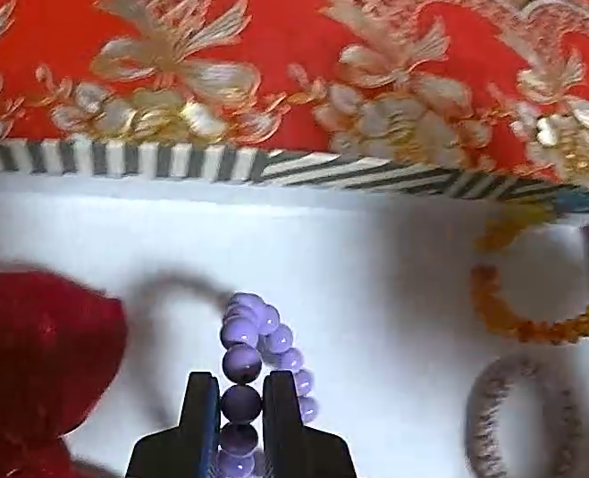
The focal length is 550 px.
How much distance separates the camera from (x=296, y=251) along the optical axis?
201 millimetres

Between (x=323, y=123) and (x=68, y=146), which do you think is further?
(x=323, y=123)

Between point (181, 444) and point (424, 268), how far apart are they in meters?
0.143

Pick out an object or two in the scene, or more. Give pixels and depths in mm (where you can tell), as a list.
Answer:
- red pouch (27,362): 143 mm
- purple bead bracelet (260,339)

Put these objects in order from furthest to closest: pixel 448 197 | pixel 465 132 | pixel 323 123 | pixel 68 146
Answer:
pixel 465 132 → pixel 323 123 → pixel 448 197 → pixel 68 146

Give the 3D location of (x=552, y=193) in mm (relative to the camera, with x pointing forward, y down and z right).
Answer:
(213, -19, 109)

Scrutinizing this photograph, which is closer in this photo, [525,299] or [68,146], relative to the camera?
[68,146]

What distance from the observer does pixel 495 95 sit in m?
0.267

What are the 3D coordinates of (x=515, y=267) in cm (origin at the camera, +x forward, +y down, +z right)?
(22.7, 1.2, 9.7)

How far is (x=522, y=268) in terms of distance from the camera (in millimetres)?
228

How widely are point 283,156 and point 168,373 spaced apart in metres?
0.080

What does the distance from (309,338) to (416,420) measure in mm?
51

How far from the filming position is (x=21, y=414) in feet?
0.451

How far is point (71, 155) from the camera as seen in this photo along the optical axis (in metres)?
0.162

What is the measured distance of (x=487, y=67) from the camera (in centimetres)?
27.4

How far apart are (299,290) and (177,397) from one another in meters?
0.057

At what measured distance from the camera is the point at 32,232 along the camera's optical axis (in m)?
0.176

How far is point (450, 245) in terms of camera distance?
0.723ft
